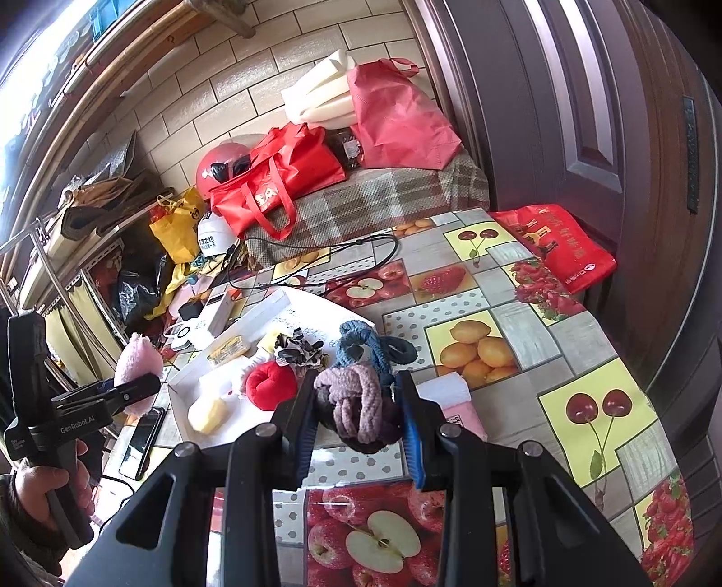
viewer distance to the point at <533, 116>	0.52 metres
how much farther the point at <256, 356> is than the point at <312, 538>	0.18 metres
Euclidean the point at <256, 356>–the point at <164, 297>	0.88 metres
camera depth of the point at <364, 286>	0.52 metres
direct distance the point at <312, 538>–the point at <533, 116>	0.98 metres
